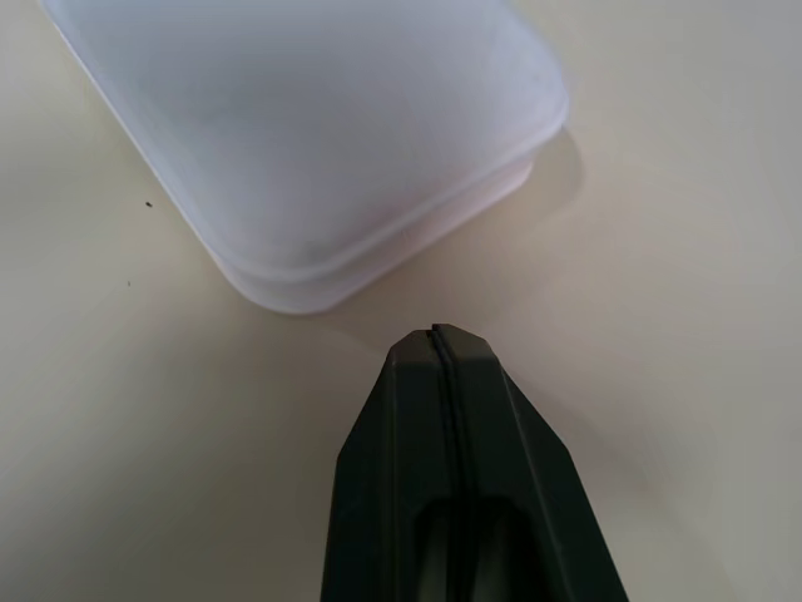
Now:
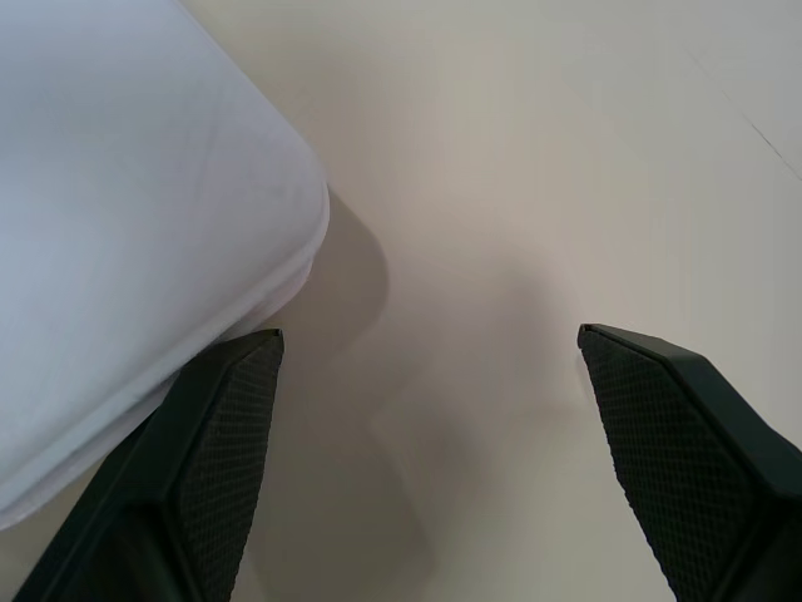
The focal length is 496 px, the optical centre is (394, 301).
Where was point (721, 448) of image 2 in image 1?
on the gripper
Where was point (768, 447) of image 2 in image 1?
on the gripper
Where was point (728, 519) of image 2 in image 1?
on the gripper
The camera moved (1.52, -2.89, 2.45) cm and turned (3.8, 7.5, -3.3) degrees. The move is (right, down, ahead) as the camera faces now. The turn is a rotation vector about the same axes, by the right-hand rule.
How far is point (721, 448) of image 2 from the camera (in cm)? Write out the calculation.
In image 1: it moves with the camera, so can't triangulate
Estimated depth ≈ 6.0 cm
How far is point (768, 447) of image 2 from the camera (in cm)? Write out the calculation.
In image 1: it moves with the camera, so can't triangulate
Estimated depth ≈ 5.9 cm
